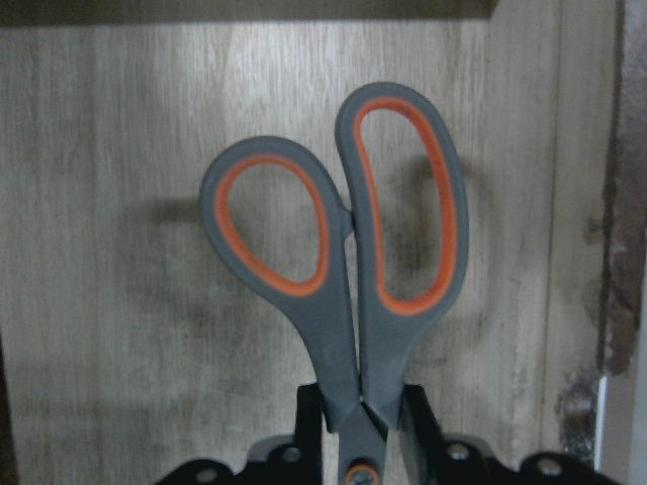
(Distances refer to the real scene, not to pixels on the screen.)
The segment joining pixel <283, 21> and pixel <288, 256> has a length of 9.0 centimeters.
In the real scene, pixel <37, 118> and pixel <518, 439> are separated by 21.5 centimeters, point to point.
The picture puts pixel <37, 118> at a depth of 18.4 centimeters.
